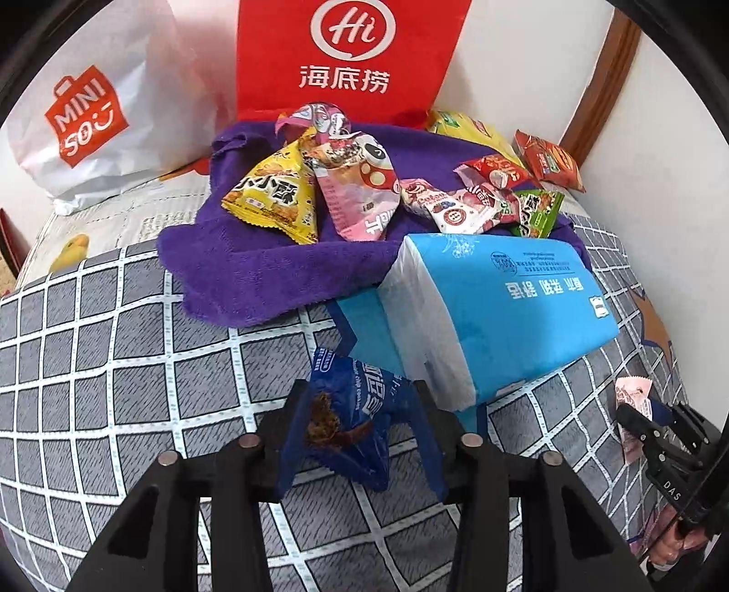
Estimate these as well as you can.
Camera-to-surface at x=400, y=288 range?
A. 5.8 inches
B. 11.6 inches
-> A
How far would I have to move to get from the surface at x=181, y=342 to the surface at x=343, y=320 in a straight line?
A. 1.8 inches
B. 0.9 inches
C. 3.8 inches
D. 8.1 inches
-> C
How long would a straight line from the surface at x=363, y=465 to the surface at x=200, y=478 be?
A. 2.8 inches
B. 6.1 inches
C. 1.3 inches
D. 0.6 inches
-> A
